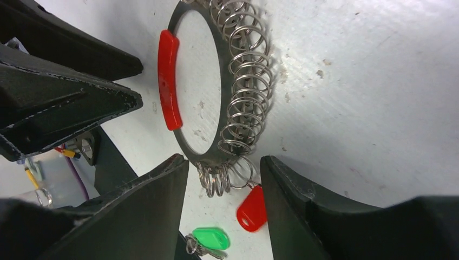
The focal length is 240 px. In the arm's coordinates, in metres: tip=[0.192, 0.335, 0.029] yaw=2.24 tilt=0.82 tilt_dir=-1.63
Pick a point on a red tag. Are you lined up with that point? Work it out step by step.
Red tag: pixel (250, 214)
Going straight down, the gripper lands at: (240, 148)
Error right in the image: about 0.012 m
Error up in the image: about -0.050 m
Image right, in the arm's axes = (cos(yaw), sin(yaw)) = (cos(2.24), sin(2.24)) = (-0.620, 0.784)
Image up, in the arm's axes = (-sin(yaw), cos(yaw)) = (-0.784, -0.620)
Move = error right * image right + error up * image up = 0.012 * (-0.620, 0.784) + (-0.050) * (-0.784, -0.620) = (0.032, 0.040) m
Target = tip + move = (0.192, 0.335) + (0.032, 0.040) = (0.224, 0.375) m
Length of the move = sqrt(0.032^2 + 0.040^2) = 0.051 m
Lined up (within 0.02 m)? 0.051 >= 0.02, so no
